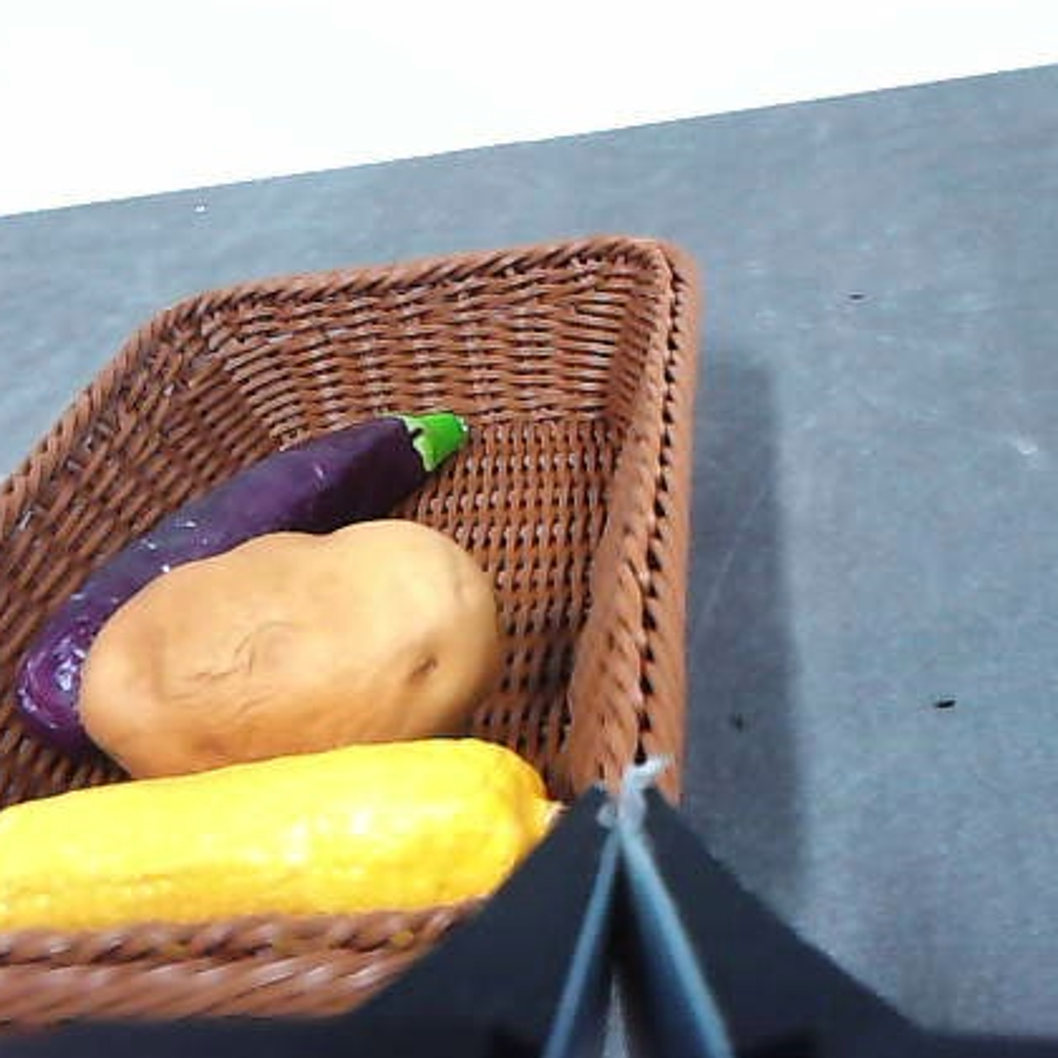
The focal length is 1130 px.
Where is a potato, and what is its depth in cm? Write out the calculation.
Position in the image: (288, 643)
Endpoints: (84, 675), (495, 613)
Size in pixels = sqrt((495 - 84)^2 + (675 - 613)^2) = 416 px
True size ≈ 8.9 cm
Depth = focal length * true size / size in pixels = 1130 * 8.9 / 416 = 24.2 cm
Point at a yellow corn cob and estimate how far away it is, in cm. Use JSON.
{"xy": [376, 824], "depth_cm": 21.7}
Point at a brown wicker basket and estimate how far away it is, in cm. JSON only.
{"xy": [555, 341], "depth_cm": 40.2}
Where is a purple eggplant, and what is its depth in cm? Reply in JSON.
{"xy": [348, 477], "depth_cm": 34.0}
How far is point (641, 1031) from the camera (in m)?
0.11
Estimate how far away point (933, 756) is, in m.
0.28
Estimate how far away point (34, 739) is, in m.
0.29
